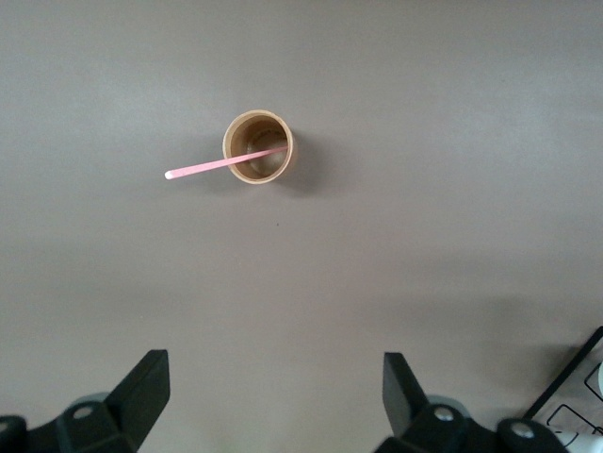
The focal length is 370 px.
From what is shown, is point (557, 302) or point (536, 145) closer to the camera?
point (536, 145)

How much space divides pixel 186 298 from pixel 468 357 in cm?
45.7

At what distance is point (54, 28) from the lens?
509 millimetres

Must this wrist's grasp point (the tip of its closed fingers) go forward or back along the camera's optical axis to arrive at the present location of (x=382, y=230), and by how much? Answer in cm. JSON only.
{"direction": "forward", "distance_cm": 38.0}

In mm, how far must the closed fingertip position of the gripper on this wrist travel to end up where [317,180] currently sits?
393

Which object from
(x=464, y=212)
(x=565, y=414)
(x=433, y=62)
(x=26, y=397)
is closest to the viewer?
(x=433, y=62)

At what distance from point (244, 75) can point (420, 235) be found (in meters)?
0.344

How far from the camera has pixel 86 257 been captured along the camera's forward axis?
567 millimetres

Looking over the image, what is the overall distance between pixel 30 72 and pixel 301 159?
410 mm

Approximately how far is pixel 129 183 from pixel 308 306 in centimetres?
32.9

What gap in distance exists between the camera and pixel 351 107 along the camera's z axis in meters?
0.514

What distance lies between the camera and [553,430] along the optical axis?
585 millimetres

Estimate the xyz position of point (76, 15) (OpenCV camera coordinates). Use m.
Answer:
(-0.317, -0.296, 0.505)

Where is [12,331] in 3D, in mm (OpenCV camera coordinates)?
(-479, 170, 594)

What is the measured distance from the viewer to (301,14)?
1.625 ft

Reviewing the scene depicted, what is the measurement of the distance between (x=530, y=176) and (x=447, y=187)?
0.121 m

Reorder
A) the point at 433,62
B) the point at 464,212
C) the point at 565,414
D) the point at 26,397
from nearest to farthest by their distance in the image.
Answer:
the point at 433,62, the point at 464,212, the point at 565,414, the point at 26,397

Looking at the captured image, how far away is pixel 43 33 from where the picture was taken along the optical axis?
0.510 m

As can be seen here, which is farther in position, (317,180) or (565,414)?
(565,414)

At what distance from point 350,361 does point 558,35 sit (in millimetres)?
554

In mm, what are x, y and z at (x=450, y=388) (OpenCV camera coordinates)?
(237, 259, 585)

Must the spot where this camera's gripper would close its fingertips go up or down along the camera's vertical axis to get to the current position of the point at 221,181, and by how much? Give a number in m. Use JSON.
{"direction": "up", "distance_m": 0.128}

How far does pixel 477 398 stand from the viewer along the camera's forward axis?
587mm

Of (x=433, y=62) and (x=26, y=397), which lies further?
(x=26, y=397)

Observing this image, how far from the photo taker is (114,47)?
0.510 m

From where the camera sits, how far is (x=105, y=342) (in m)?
0.592

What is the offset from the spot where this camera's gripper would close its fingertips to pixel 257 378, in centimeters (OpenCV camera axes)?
(-6.5, 18.7, 43.0)
